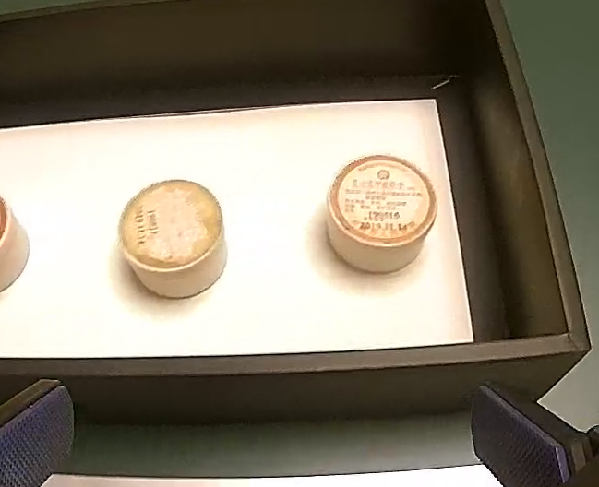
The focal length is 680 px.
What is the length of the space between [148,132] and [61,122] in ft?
0.15

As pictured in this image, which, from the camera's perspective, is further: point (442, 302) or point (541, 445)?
point (442, 302)

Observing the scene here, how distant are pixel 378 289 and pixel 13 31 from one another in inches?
7.55

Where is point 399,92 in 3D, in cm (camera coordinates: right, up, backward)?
(4.6, 6.9, -31.0)

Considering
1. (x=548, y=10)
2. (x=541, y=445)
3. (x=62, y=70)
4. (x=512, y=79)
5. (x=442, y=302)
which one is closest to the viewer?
(x=541, y=445)

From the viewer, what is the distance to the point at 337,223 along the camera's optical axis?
0.824 ft

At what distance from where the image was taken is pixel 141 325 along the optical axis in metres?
0.26

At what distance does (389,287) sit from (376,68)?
0.11 m

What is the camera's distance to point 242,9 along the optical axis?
0.28 m

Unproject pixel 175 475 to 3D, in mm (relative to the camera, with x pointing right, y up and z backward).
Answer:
(-44, -84, -236)

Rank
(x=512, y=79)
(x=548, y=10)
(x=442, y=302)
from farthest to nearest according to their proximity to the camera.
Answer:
(x=548, y=10), (x=442, y=302), (x=512, y=79)

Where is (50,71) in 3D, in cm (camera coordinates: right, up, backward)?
(-11.5, 7.9, -29.7)

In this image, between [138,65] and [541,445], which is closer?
[541,445]

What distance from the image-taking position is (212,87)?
31.2cm

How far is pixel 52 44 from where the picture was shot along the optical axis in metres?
0.28

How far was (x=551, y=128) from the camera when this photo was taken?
0.993 ft

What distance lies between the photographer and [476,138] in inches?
11.27

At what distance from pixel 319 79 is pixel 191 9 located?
0.229 feet

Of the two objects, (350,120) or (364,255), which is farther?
(350,120)

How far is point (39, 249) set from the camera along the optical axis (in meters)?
0.28

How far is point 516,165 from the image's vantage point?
24.1 cm

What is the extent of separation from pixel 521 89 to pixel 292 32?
0.10 metres

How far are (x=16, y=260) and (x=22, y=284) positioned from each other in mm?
11
